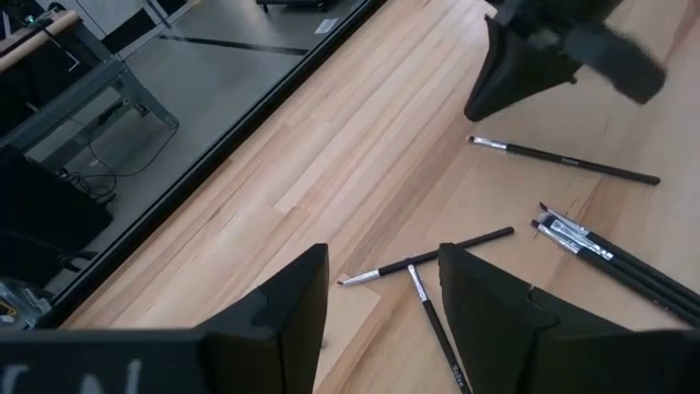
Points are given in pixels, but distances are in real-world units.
Please give distance of the spot at column 48, row 153 from the spot at column 179, row 190. Tell me briefly.
Approximately 276.9 cm.
Distance between the spot at column 254, row 34 and the spot at column 432, row 206 please
Tell me briefly.
My estimate is 321.6 cm.
What depth does the camera see the spot at column 434, row 188 at? Tell me briefly.
It's roughly 31.1 cm from the lens.
Is the spot at column 254, row 34 in front of the spot at column 76, row 37, as seen from the camera? Return a boolean.
false
